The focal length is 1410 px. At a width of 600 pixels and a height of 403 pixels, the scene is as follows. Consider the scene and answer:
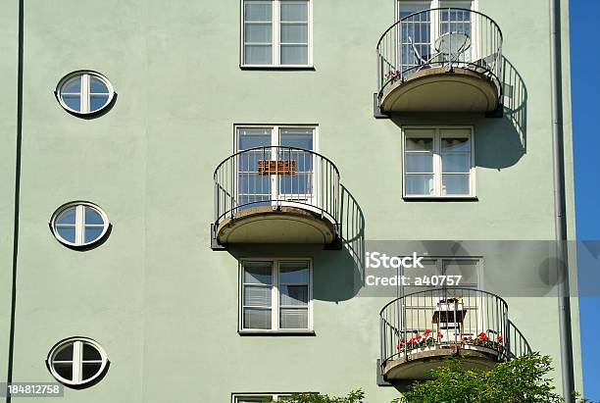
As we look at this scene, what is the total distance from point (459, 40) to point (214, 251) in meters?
6.29

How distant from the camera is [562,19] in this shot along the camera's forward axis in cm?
2900

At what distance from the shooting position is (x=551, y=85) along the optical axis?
28547 millimetres

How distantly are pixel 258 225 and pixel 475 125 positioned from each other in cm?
500

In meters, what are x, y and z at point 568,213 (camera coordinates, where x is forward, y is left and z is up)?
(27.86, -5.28, -0.23)

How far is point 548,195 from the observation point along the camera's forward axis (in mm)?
27828

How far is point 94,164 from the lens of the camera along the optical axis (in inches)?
1099

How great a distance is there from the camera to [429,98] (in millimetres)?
27906

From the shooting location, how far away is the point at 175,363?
2656 centimetres

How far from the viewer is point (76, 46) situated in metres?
28.7

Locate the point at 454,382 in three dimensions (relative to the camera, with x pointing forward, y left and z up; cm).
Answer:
(2345, -256, -301)

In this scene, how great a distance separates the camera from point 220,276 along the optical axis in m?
27.2

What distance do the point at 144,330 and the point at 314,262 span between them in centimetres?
352

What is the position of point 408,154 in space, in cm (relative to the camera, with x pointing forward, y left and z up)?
(2820, -216, 94)

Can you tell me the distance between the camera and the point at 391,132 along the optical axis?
28250 millimetres

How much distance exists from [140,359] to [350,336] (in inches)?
157

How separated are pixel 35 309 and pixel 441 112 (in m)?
8.87

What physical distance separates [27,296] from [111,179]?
2799mm
